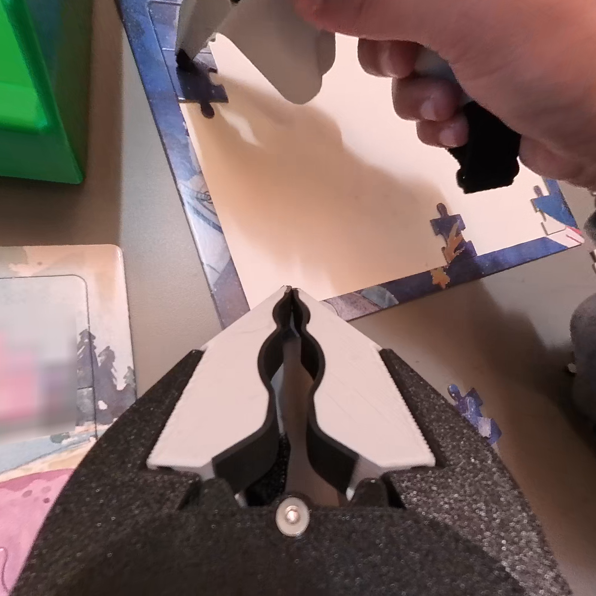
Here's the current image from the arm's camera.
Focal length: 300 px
**Question:** Looking at this photo, is the point at 223,114 farther from the camera than the point at 257,499? Return JSON.
**Answer:** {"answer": true}

**Question:** Of the point at 544,220 and the point at 399,70, which one is farther from the camera? Return JSON.
**Answer:** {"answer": "point at 544,220"}

**Question:** Judge whether the point at 68,267 lies more than 300mm away from the camera. Return JSON.
**Answer:** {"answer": false}

**Question:** What's the additional depth of the point at 127,141 compared with the point at 383,46? Measure in mm. Return JSON.
**Answer:** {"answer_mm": 23}

**Question:** Straight-line distance, the point at 544,220 to the point at 399,70? Measure in mm. Return JSON.
**Answer:** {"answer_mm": 194}

